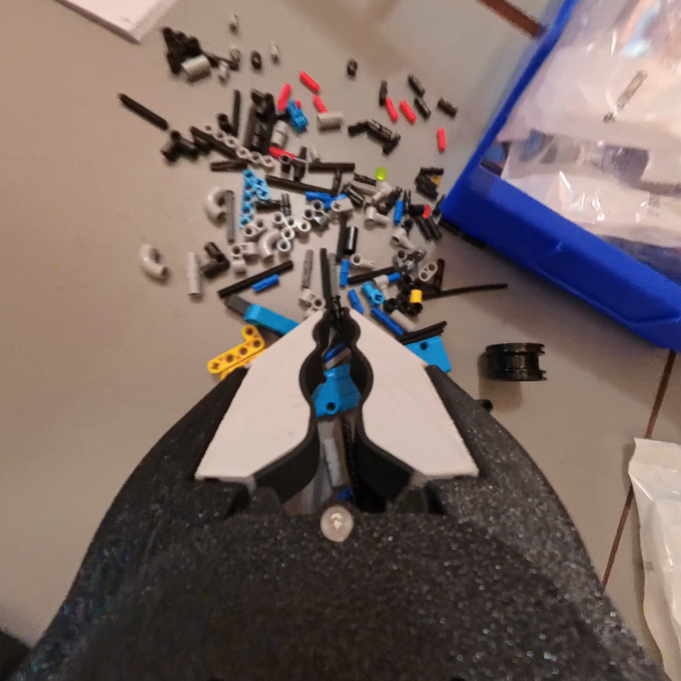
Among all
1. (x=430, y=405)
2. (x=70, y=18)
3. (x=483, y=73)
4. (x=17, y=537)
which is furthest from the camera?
(x=483, y=73)

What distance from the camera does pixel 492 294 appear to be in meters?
0.194

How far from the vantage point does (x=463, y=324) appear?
187mm

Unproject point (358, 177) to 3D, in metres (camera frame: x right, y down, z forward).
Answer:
(0.012, -0.107, 0.187)

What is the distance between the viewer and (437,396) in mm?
84

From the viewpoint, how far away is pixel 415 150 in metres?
0.203

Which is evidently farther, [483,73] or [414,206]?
[483,73]

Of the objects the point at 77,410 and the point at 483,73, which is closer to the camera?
the point at 77,410

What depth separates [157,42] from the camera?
0.610ft

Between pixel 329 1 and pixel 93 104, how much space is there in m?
0.184

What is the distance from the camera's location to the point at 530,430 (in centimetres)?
18.2

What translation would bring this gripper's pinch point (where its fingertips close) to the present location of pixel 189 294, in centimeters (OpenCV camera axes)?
(-8.5, -1.1, 1.1)

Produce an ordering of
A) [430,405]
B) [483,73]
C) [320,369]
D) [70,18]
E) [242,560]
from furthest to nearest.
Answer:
[483,73] → [70,18] → [320,369] → [430,405] → [242,560]

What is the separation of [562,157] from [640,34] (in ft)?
0.198

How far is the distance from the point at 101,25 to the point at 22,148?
0.098 m

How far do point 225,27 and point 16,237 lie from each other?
0.625 ft

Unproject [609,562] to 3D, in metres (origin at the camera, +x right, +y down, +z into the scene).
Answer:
(0.165, 0.136, 0.175)

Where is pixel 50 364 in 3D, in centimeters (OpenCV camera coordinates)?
(-14.9, 1.2, 14.7)

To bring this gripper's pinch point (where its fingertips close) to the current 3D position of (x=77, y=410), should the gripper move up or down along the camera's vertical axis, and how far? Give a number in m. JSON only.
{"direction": "down", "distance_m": 0.051}

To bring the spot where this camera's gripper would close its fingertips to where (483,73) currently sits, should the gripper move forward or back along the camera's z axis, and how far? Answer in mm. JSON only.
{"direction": "forward", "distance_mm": 72}

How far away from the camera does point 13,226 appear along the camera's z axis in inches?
6.09

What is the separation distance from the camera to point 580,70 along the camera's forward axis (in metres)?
0.153

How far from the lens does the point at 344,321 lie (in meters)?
0.131

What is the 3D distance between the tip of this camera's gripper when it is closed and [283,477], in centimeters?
9.8

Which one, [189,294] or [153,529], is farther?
[189,294]

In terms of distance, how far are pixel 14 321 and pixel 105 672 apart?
0.185 m

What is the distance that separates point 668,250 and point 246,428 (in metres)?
0.258
